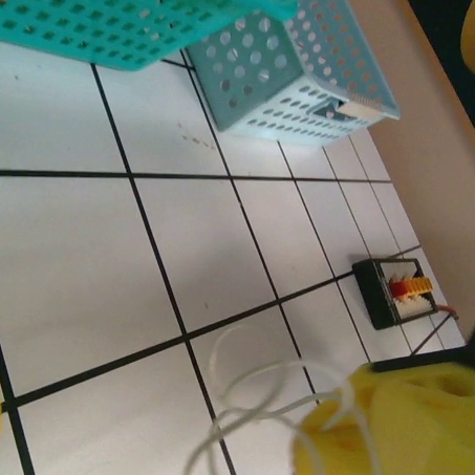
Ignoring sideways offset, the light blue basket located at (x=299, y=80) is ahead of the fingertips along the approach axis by 22.6 cm.
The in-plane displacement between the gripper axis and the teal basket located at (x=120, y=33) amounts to 3.3 cm left and 7.9 cm up.
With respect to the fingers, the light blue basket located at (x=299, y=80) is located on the right.
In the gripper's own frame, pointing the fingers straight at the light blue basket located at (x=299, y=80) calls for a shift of 7.8 cm right and 5.2 cm up.
